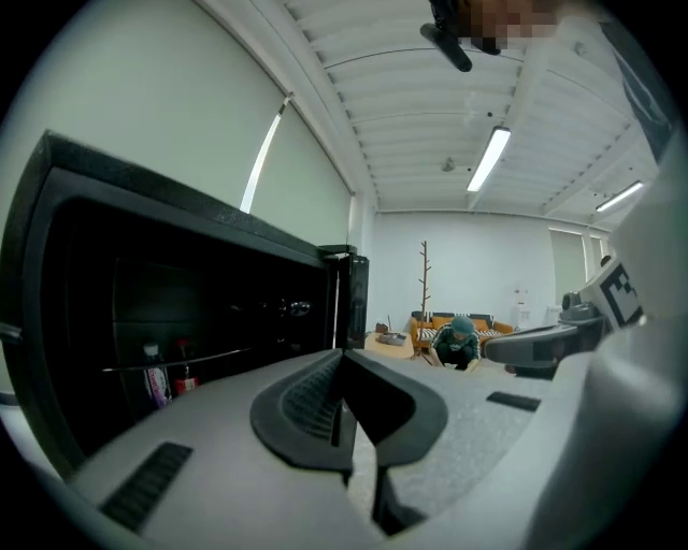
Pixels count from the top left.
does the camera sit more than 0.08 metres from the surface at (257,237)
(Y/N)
Y.
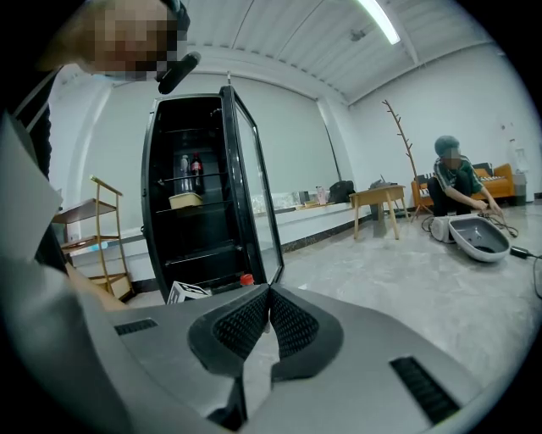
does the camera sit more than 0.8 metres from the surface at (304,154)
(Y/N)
Y.
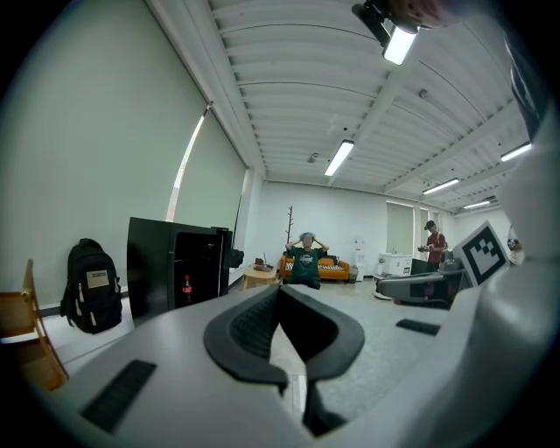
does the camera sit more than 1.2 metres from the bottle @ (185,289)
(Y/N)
N.
